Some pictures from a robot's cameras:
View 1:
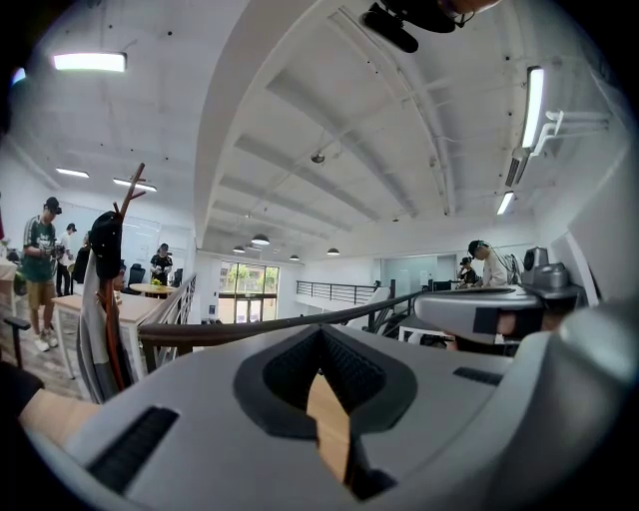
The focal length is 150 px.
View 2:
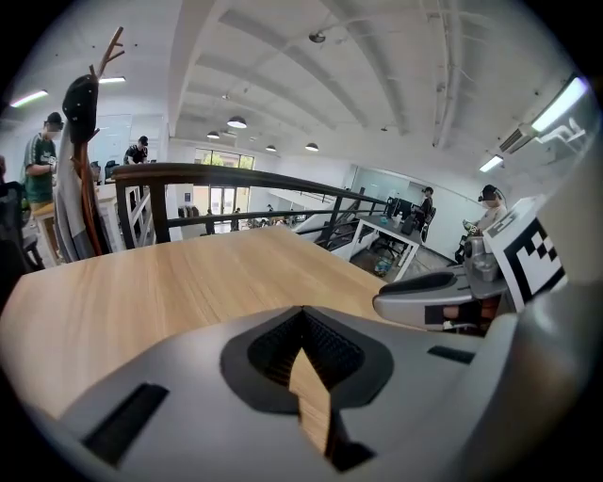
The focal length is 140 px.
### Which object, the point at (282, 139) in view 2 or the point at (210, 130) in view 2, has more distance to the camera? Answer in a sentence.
Between the point at (282, 139) in view 2 and the point at (210, 130) in view 2, the greater distance from the camera belongs to the point at (282, 139) in view 2.

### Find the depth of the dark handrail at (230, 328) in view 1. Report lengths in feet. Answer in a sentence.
The distance from the camera to the dark handrail at (230, 328) in view 1 comes out to 1.7 feet.

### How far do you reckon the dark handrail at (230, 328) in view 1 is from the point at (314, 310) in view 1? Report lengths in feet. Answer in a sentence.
The real-world distance between the dark handrail at (230, 328) in view 1 and the point at (314, 310) in view 1 is approximately 21.0 feet.

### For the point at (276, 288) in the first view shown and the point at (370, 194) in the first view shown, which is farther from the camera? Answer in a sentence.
As for the point at (276, 288) in the first view shown and the point at (370, 194) in the first view shown, the farther away is the point at (276, 288) in the first view shown.

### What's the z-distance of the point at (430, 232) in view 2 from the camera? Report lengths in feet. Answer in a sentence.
The z-distance from the camera to the point at (430, 232) in view 2 is 12.3 feet.

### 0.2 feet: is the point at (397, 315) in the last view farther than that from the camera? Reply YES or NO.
YES.

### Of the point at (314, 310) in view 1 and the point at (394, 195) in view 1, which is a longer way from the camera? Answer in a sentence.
Looking at the point at (314, 310) in view 1 and the point at (394, 195) in view 1, the one further back is the point at (314, 310) in view 1.

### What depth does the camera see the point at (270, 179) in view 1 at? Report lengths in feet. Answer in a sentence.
The distance between the lens and the point at (270, 179) in view 1 is 11.0 feet.

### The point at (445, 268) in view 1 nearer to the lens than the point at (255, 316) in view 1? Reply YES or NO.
YES.

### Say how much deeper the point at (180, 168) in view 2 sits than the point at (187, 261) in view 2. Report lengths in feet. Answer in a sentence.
How much farther the point at (180, 168) in view 2 is than the point at (187, 261) in view 2 from the camera: 0.2 feet.

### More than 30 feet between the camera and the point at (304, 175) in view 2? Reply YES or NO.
NO.

